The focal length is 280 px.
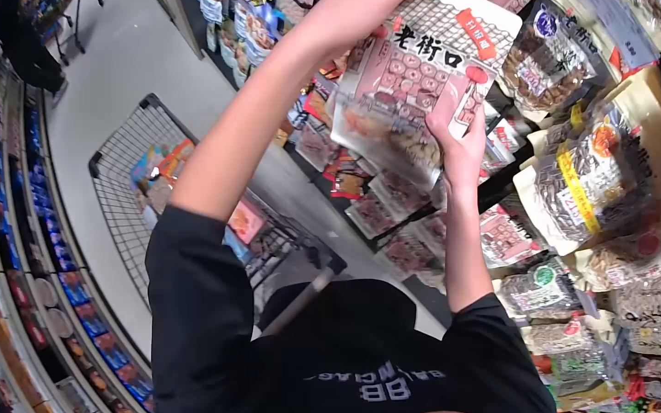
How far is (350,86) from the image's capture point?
351 mm

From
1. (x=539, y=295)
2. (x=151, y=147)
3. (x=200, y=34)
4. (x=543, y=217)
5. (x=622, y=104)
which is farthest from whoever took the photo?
(x=200, y=34)

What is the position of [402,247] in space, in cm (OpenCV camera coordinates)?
(27.7, 16.3, 106.7)

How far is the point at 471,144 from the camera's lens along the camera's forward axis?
0.319 metres

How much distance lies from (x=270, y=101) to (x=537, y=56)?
1.242 feet

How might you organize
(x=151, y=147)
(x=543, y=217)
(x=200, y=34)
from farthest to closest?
1. (x=200, y=34)
2. (x=151, y=147)
3. (x=543, y=217)

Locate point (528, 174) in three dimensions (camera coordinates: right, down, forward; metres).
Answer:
(0.288, -0.045, 0.339)

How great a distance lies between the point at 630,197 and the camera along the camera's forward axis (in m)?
0.219

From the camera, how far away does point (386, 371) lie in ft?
0.920

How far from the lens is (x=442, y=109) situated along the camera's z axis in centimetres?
31.2

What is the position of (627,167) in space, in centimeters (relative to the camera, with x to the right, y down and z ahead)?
(38.6, -4.8, 21.0)

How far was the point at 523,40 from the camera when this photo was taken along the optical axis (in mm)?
292

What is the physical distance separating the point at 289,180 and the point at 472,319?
47.45 inches

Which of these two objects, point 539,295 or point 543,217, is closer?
point 543,217

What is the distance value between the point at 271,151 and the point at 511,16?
4.294 feet

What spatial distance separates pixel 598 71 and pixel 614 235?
282 mm

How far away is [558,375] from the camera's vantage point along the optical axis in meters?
0.576

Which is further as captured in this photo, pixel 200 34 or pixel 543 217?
pixel 200 34

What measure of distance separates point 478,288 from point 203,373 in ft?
1.259

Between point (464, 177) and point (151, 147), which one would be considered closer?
point (464, 177)

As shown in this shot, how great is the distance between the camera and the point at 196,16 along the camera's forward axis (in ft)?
4.292

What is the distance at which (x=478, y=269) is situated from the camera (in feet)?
1.234

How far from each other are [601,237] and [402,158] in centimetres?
42.3
